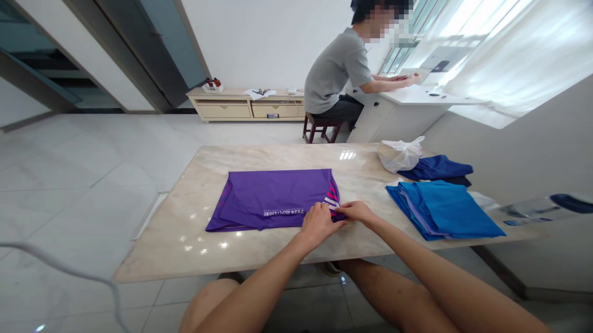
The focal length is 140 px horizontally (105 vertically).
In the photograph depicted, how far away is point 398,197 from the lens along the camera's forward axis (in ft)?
1.894

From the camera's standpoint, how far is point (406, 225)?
49.5cm

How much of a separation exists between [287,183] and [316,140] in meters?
1.388

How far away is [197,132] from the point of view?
1854 millimetres

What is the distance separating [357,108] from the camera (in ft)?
3.802

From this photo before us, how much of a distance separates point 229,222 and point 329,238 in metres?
0.324

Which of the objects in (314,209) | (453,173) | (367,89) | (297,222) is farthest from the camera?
(367,89)

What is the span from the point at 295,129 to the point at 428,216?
169.0 cm

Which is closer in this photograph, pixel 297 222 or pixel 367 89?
pixel 297 222

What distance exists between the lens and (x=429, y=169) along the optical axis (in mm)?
645

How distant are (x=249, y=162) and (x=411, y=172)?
2.543 feet

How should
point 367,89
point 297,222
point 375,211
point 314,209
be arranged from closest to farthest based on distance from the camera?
point 314,209 → point 297,222 → point 375,211 → point 367,89

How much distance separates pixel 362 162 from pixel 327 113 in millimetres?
695

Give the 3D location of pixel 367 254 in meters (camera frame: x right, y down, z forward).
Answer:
(0.217, 0.344, 0.428)

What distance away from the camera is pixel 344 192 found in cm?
60.0

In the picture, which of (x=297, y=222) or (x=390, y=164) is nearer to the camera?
(x=297, y=222)

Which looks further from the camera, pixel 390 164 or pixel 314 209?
pixel 390 164

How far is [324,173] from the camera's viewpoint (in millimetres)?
657

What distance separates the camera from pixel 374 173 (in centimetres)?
69.1

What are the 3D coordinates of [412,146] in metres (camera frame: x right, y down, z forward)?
(0.524, -0.124, 0.639)

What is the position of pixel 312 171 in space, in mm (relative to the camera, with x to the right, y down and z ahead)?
(85, 26, 664)

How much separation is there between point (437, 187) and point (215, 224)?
806 mm

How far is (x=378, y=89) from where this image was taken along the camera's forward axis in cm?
88.0
